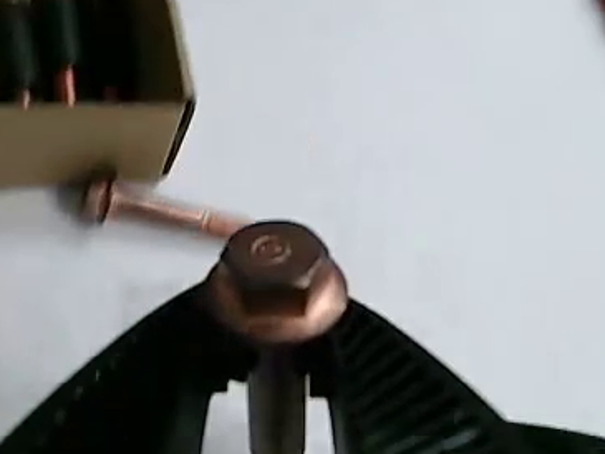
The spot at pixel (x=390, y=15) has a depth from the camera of 41.4 centimetres.
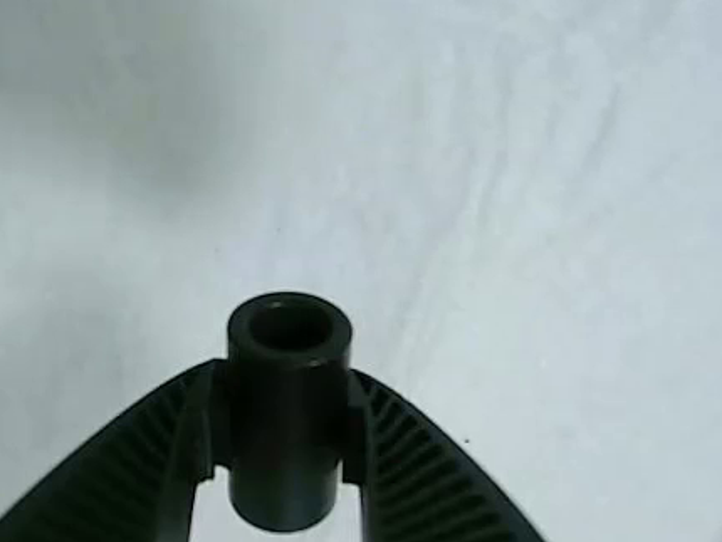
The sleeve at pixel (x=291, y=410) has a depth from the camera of 12.2 centimetres.
